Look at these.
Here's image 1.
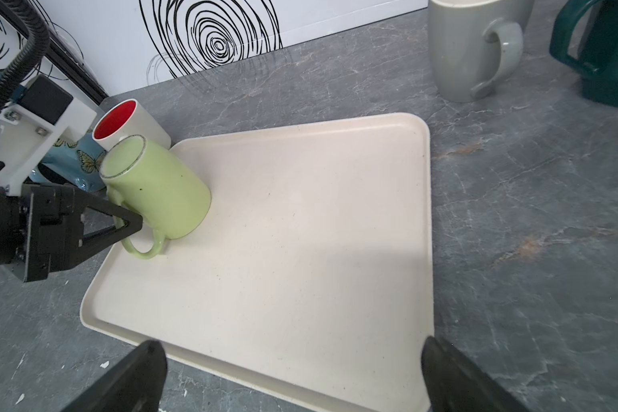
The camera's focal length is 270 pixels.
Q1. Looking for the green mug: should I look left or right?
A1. left

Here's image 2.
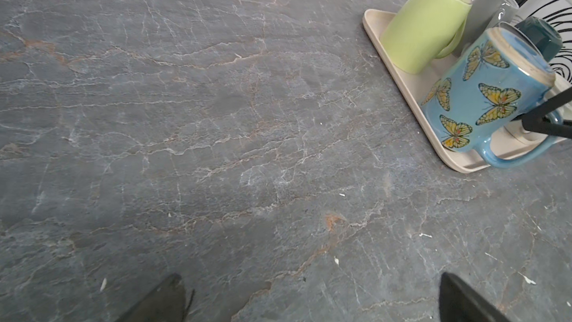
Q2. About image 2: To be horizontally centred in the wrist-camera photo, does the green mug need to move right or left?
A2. left

